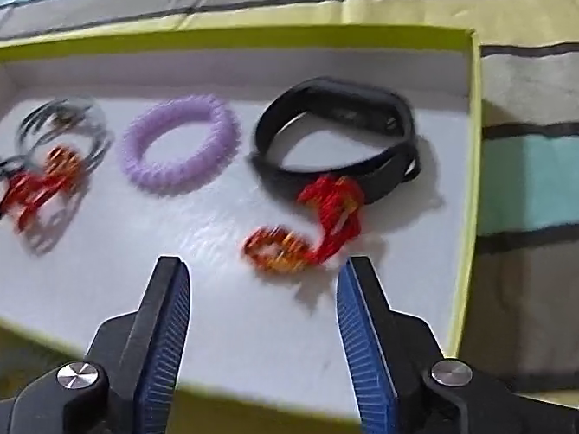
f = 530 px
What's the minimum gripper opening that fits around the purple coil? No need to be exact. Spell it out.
Six centimetres.
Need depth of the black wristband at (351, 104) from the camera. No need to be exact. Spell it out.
Twenty-one centimetres.
